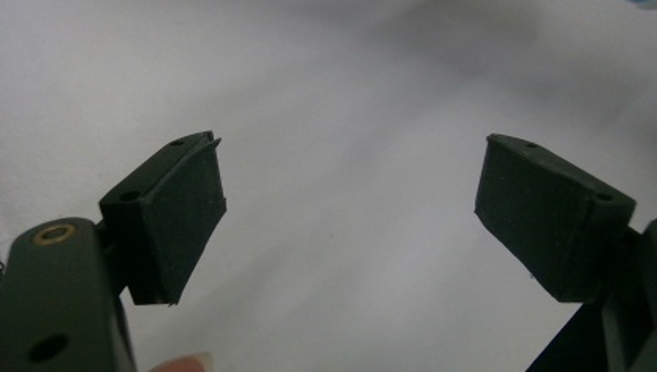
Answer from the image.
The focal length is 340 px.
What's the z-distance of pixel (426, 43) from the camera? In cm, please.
Approximately 22.3 cm
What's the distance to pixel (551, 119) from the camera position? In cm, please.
Approximately 21.5 cm
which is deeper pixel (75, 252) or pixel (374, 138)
Pixel (374, 138)
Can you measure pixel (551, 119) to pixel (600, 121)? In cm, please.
Approximately 3.8 cm
